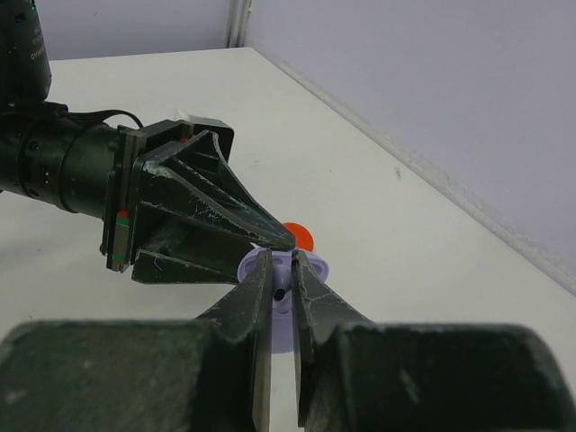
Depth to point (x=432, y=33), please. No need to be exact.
Looks like 50 cm.

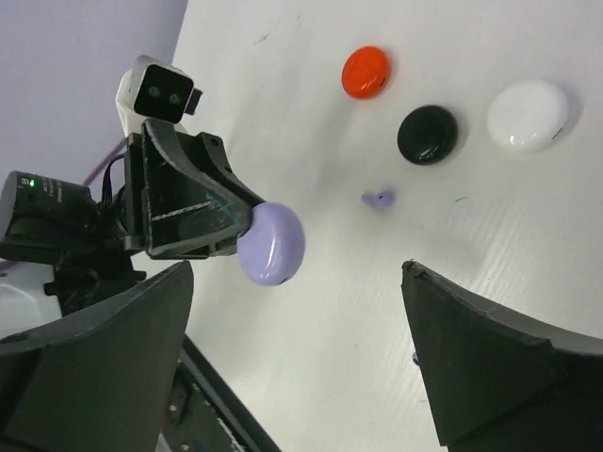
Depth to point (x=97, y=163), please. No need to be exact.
Looks like 70 cm.

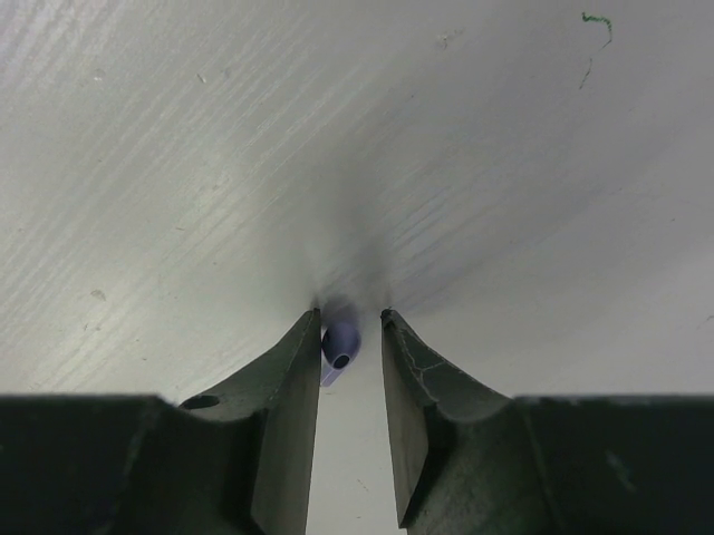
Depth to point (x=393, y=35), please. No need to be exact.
Looks like 10 cm.

